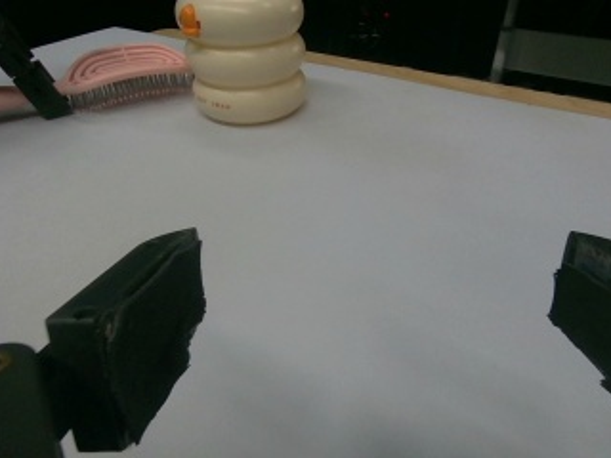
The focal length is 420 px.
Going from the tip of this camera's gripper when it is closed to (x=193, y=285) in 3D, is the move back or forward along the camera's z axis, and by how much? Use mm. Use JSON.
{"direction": "back", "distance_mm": 23}

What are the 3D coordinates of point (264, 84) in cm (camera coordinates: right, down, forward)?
(-3.3, -11.8, 34.2)

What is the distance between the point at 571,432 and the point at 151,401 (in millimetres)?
158

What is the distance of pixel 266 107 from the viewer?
35.2 cm

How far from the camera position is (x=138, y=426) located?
0.227 ft

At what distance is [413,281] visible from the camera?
8.49 inches

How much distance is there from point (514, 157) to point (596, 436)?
0.213m

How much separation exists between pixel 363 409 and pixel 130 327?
125mm

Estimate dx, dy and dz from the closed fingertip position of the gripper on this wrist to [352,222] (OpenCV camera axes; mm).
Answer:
(12, -12, 144)

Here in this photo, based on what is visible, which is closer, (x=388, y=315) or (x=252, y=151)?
(x=388, y=315)

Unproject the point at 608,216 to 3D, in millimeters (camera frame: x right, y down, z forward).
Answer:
(191, -8, 247)

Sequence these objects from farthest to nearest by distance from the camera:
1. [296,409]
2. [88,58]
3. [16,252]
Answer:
[88,58] > [16,252] > [296,409]

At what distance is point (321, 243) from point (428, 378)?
3.89 inches

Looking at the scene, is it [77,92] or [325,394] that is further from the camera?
[77,92]

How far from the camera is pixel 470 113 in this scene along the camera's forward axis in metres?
0.368

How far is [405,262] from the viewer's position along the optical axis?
22.7cm

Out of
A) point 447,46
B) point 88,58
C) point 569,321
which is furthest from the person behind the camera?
point 447,46

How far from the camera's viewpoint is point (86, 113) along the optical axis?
397mm

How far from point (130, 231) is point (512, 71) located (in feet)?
5.571

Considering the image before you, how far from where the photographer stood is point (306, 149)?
0.328m

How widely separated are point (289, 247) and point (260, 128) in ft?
0.513

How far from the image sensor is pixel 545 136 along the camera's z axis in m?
0.331

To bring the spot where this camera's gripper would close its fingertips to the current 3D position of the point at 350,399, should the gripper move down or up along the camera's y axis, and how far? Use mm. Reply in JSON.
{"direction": "down", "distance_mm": 61}

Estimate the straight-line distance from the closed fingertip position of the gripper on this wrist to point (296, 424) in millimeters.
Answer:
87

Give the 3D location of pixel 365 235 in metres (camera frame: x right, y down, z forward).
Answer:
(0.036, 0.004, 0.245)

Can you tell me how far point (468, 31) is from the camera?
1573 mm
